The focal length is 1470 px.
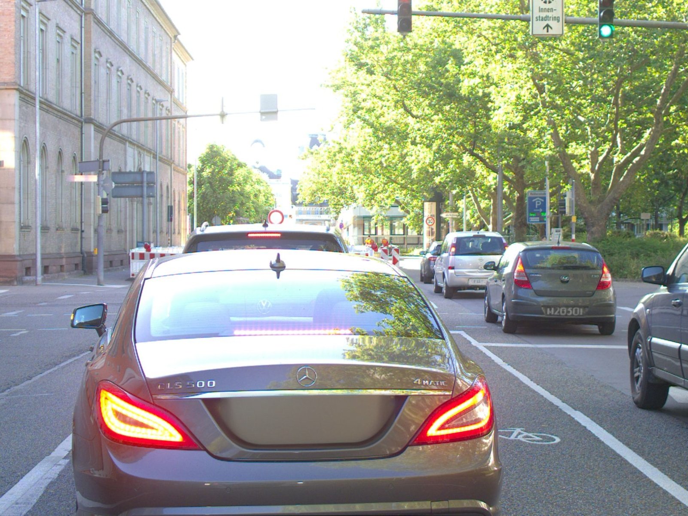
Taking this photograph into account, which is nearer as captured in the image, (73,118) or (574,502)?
(574,502)

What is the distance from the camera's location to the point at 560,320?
892 inches

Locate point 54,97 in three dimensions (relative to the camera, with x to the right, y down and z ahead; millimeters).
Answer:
(-8792, -4844, 44708)

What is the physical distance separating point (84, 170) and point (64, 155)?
3982 millimetres

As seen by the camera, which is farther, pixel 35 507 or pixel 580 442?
pixel 580 442

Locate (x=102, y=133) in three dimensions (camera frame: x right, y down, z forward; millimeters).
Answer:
(-9289, -4765, 56631)

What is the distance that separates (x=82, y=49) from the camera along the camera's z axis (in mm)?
53829

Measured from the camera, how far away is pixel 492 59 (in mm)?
53876

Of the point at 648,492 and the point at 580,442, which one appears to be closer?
the point at 648,492

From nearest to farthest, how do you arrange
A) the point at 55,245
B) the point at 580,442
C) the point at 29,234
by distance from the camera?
1. the point at 580,442
2. the point at 29,234
3. the point at 55,245

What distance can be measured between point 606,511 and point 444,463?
2805 millimetres

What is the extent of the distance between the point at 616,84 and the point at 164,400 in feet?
141

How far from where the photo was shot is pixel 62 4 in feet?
164

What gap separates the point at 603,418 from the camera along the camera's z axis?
12.5 meters

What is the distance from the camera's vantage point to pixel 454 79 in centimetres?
6516

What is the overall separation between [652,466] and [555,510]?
187cm

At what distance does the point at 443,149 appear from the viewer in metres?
80.0

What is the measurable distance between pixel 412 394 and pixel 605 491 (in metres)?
3.49

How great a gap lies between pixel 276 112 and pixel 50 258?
8666 mm

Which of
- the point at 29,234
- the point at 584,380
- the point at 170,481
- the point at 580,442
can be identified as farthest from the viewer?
the point at 29,234

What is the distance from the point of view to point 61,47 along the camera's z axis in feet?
163

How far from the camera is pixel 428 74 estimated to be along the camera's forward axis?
66950 millimetres

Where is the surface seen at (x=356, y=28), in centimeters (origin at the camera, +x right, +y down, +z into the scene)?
(60, -1100, 7110)
